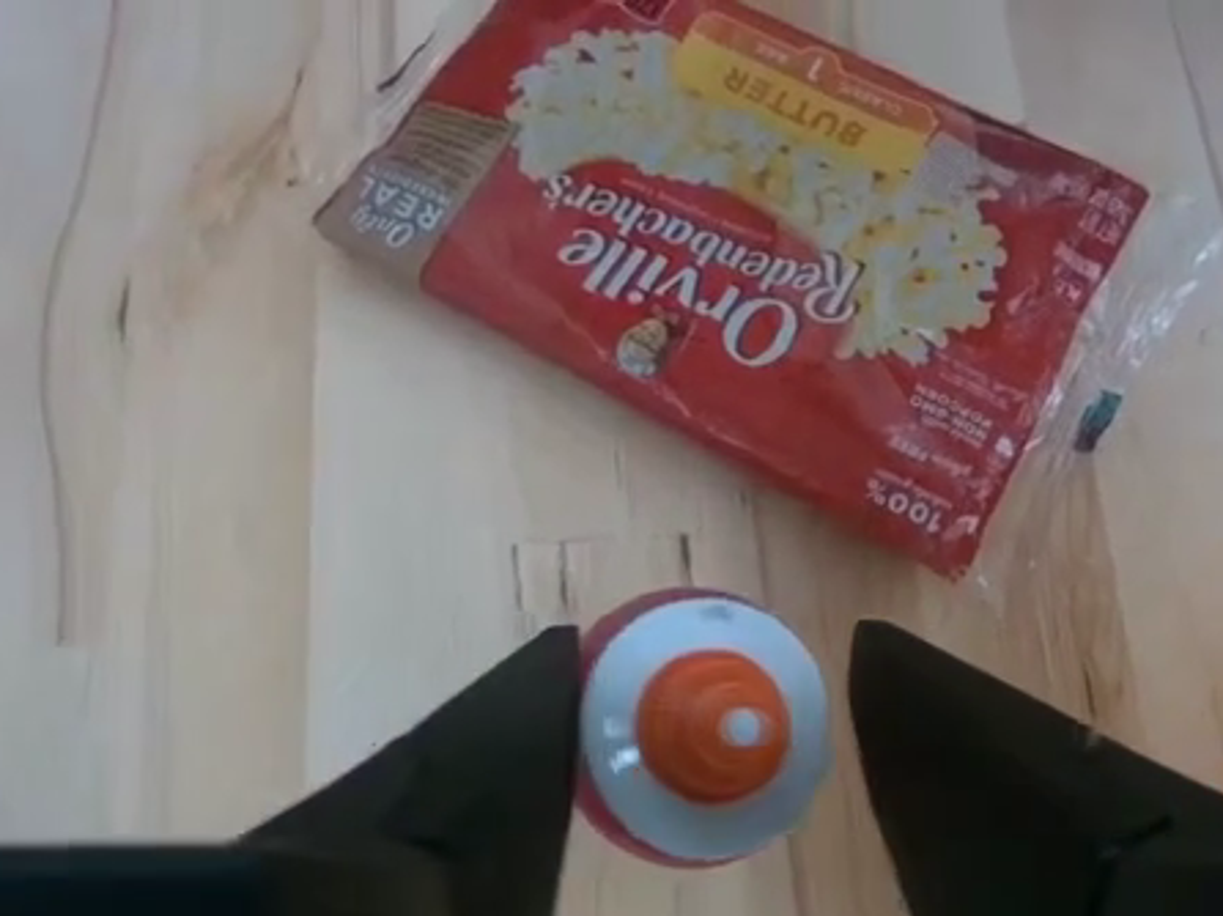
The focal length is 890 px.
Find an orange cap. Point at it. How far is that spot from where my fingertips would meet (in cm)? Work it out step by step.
Where the fingertips would meet: at (727, 658), depth ≈ 11.0 cm
Orange cap: at (714, 717), depth ≈ 8.7 cm
Ahead = object depth − fingertip depth = 8.7 − 11.0 = -2.3 cm
Right of the fingertips ≈ -0.3 cm
Down from the fingertips ≈ 0.2 cm
Straight-line distance = √(ahead² + right² + down²) = √((-2.3)² + (-0.3)² + 0.2²) = 2.3 cm
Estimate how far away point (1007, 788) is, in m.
0.070
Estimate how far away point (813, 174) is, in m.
0.202
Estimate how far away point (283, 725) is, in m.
0.185
